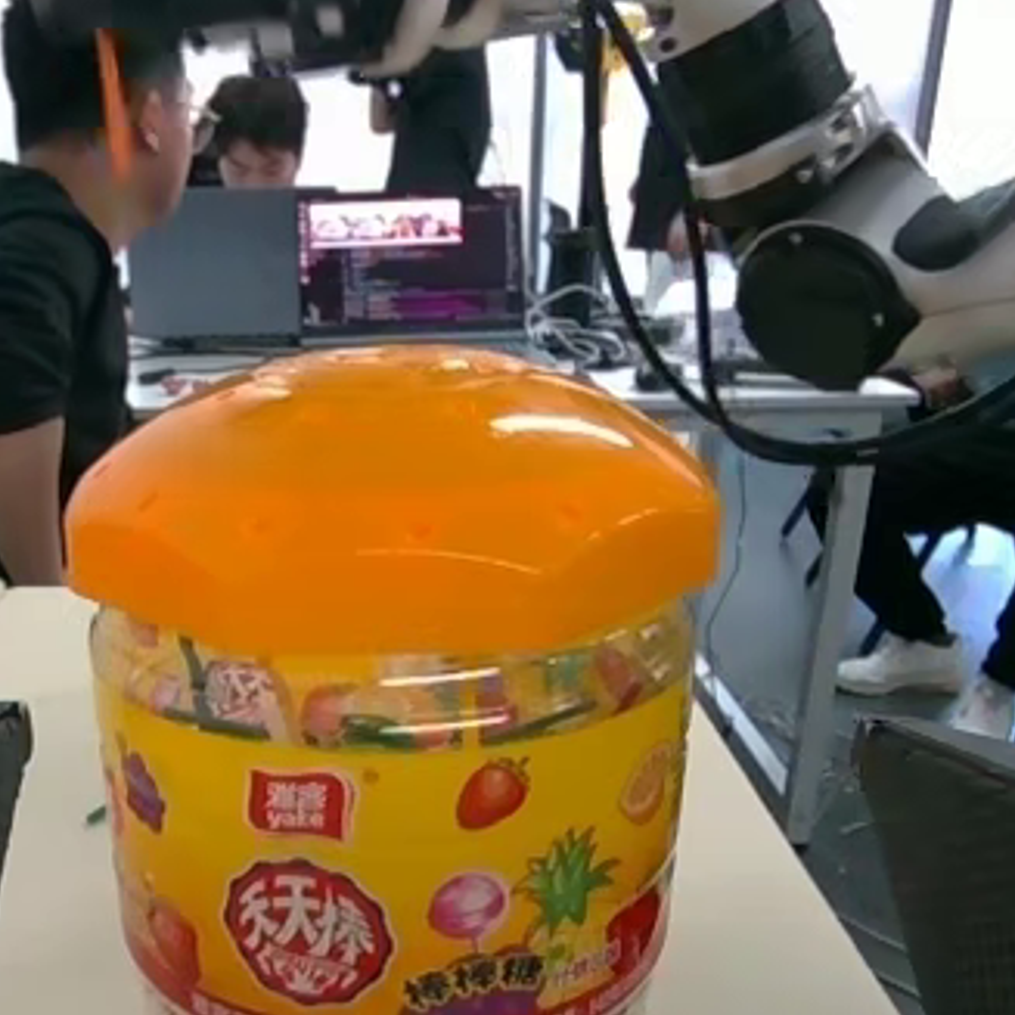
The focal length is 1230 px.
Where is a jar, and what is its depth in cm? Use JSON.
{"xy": [392, 578], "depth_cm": 19.2}
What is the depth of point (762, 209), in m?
0.399
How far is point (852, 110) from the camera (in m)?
0.381
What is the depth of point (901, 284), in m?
0.390
